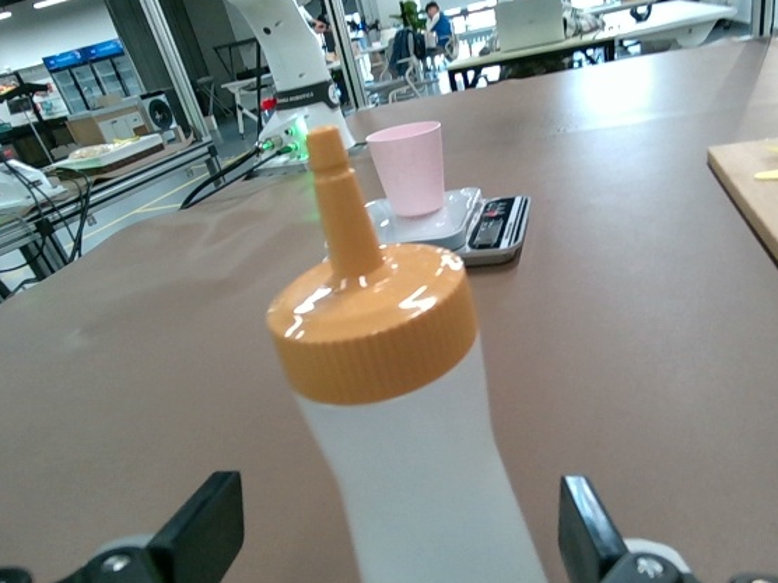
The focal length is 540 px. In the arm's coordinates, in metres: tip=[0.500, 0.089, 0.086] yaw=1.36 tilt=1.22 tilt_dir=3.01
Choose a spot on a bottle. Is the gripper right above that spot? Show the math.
Bottle: at (412, 483)
Going straight down, the gripper lands at: (405, 485)
Offset right in the image ~ 0.009 m
Offset up in the image ~ -0.021 m
Image right, in the arm's axes = (cos(yaw), sin(yaw)) = (cos(1.36), sin(1.36)) = (0.209, 0.978)
Image up, in the arm's axes = (-sin(yaw), cos(yaw)) = (-0.978, 0.209)
Move = offset right * image right + offset up * image up = 0.009 * (0.209, 0.978) + (-0.021) * (-0.978, 0.209) = (0.022, 0.004) m
Goal = tip + move = (0.500, 0.089) + (0.022, 0.004) = (0.522, 0.093) m
Length of the move = sqrt(0.022**2 + 0.004**2) = 0.022 m
Lined up (within 0.02 m)? 0.022 >= 0.02, so no
